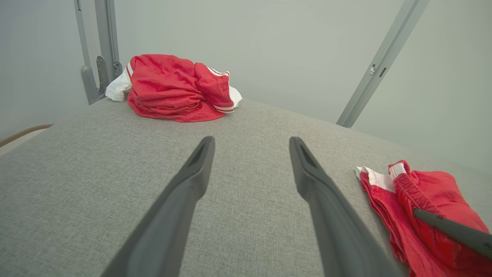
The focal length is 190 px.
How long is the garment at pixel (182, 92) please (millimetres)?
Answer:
243 mm
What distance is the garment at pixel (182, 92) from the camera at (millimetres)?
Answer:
305 mm
